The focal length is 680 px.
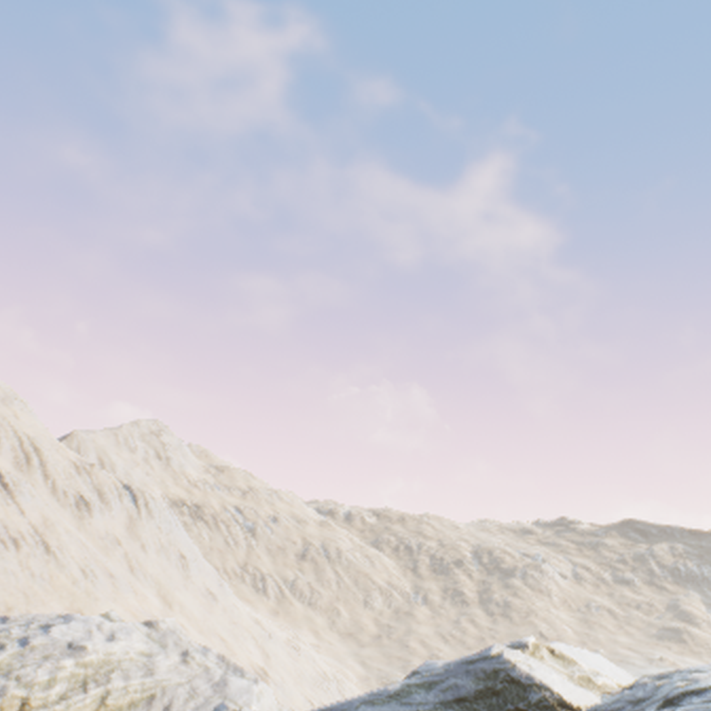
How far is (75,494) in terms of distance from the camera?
8313 centimetres

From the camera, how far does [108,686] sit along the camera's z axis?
26.3 m

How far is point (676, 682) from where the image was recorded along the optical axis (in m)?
17.6

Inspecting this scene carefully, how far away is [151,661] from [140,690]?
203 centimetres

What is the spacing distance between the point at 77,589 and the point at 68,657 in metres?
38.5

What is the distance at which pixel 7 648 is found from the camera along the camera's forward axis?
1070 inches

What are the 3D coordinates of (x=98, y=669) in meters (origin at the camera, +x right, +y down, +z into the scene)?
(-9.70, 12.50, 27.37)

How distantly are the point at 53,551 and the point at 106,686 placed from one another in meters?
42.8

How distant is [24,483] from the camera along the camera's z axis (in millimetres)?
73172

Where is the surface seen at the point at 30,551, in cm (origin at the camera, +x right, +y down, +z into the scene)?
(-2704, 1753, 6264)

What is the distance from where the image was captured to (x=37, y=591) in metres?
58.1

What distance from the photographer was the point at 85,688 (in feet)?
85.4

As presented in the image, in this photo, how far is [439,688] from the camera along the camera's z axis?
65.4 ft

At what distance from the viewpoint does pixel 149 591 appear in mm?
75446

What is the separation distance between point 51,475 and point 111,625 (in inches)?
2221

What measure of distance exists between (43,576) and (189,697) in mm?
38802

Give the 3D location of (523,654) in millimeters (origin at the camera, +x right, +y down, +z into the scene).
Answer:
(5674, 10085, 20953)

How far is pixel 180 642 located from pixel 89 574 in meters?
38.0
